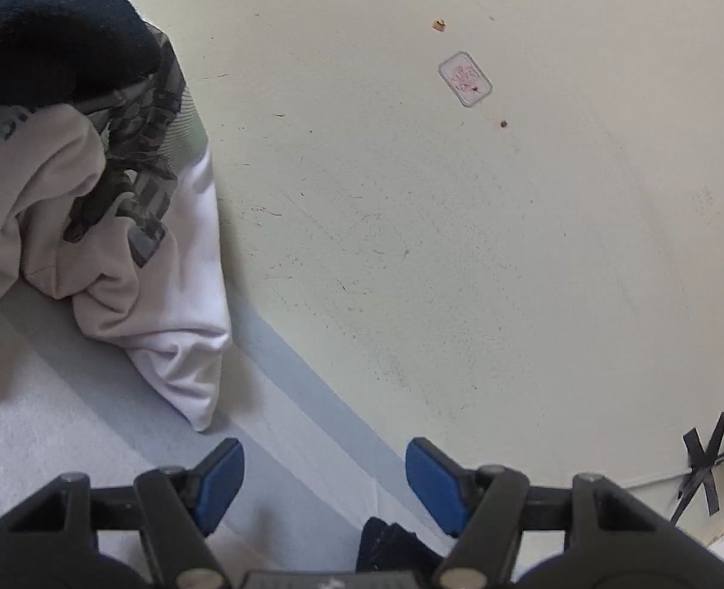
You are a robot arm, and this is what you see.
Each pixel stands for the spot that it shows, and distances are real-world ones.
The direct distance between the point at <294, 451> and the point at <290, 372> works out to 7.1 centimetres.
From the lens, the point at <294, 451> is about 23.8 centimetres away.
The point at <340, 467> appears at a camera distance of 26.9 centimetres.
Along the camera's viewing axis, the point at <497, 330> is 32.7 centimetres out.
